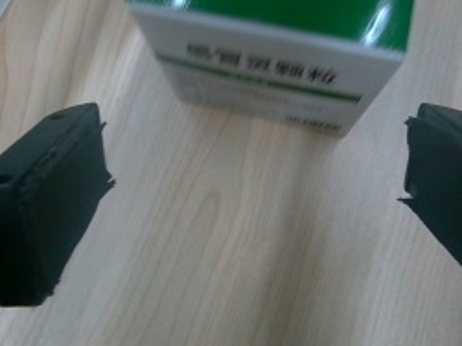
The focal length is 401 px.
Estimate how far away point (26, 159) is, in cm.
7.6
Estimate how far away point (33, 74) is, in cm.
19.0
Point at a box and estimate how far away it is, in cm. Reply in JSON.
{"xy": [282, 6], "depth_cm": 10.5}
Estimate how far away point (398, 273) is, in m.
0.156
